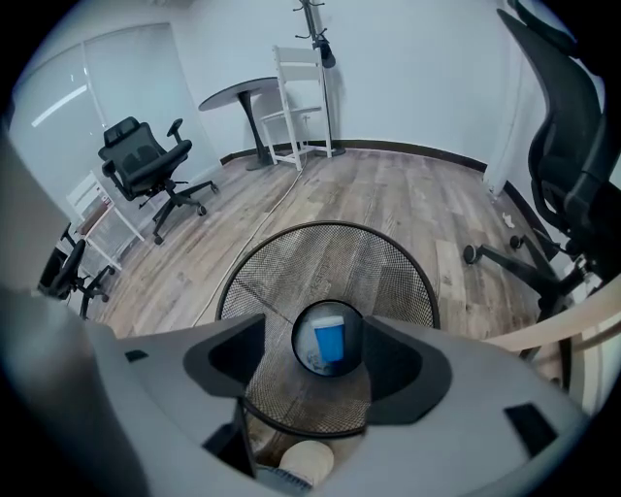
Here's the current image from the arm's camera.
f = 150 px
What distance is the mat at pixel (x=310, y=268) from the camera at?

I can't tell, because I don't see any mat.

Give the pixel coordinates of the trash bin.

(x=292, y=273)

